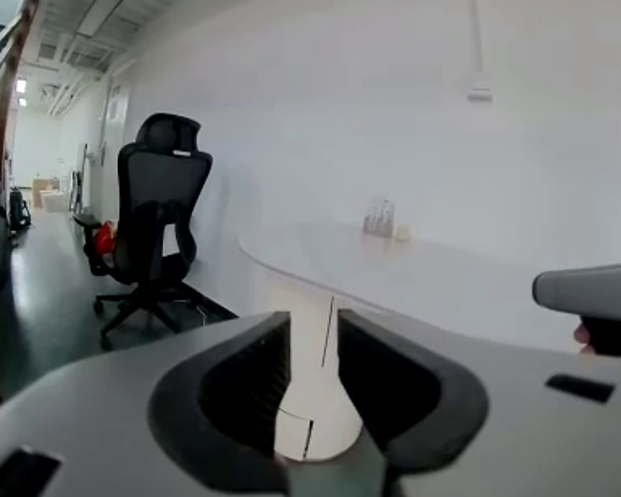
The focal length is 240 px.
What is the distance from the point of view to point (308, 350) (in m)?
0.61

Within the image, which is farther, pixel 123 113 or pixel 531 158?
pixel 123 113

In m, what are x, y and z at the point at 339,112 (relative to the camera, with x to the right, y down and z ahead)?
(0.126, -0.575, 0.920)

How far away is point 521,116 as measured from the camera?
58.5cm

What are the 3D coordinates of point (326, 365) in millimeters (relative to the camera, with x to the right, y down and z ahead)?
(40, 300, 612)

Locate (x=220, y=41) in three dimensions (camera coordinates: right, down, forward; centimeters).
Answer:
(-64.6, -140.2, 123.8)

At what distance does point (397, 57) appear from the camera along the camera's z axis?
748 millimetres

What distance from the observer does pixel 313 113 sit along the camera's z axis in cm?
98.3

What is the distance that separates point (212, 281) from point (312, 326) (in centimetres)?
114.1

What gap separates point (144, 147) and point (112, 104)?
3.18 m

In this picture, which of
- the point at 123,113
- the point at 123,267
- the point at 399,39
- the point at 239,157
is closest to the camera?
the point at 399,39

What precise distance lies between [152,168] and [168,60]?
5.270 ft

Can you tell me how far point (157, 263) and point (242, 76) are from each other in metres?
1.15

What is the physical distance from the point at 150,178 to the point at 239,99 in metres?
0.68

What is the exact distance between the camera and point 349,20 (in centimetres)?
80.3

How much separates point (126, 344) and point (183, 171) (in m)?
0.98

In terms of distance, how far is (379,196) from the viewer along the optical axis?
2.959 feet

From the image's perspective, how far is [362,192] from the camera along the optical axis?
3.073 feet

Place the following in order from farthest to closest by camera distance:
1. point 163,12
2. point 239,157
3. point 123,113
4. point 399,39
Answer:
point 123,113 > point 163,12 > point 239,157 > point 399,39

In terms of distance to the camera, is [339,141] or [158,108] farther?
[158,108]

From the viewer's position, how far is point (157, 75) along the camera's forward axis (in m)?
1.74

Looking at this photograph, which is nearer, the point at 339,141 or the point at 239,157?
the point at 339,141

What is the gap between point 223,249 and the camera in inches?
56.21
